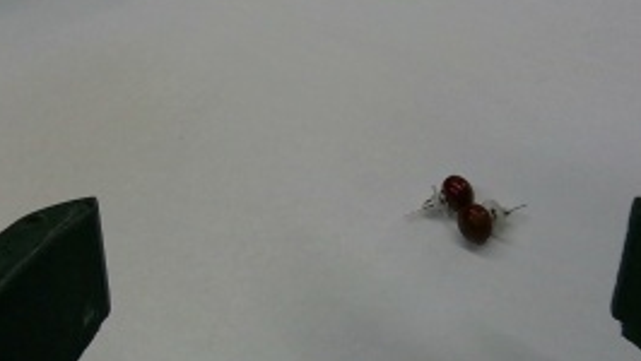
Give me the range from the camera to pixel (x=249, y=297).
Its depth is about 157 mm.
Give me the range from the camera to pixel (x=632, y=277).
Its depth is about 83 mm.
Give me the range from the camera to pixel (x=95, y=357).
Its depth is about 153 mm.
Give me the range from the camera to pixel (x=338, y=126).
Its depth is about 203 mm.
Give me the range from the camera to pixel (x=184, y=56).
Its depth is about 268 mm.
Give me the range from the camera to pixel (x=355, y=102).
Its depth is about 211 mm.
